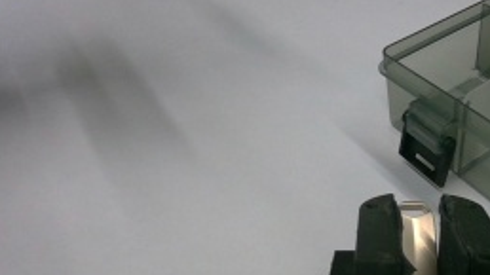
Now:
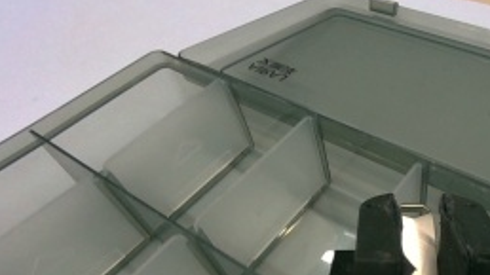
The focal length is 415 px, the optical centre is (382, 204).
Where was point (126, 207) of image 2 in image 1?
out of view
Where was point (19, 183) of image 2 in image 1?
[461, 45]
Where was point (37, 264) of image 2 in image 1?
out of view
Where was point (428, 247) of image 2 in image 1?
moved
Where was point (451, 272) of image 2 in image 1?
on the gripper
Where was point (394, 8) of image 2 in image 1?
out of view
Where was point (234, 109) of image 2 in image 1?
out of view
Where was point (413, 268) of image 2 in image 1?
moved
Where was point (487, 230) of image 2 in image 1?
on the gripper
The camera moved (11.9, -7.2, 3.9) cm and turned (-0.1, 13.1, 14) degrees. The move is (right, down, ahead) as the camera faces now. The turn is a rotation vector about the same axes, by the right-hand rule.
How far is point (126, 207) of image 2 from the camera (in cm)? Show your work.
In image 1: out of view, so can't triangulate
Depth by eye ≈ 15.8 cm
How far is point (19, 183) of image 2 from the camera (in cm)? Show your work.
In image 1: (461, 45)
Lens distortion: small
With the camera's turn undone = (461, 45) rotated by (0.1, -13.1, -14) degrees = (326, 42)
Parallax in x = 326 - 19 = 307 px
Pixels from centre = 326 - 382 = -56 px
Depth = (focal length · move right - pixels from centre · move ahead) / parallax = (415 · 11.9 - (-56) · 3.9) / 307 = (4938.5 - (-218.4)) / 307 = 5156.9 / 307 = 16.8 cm
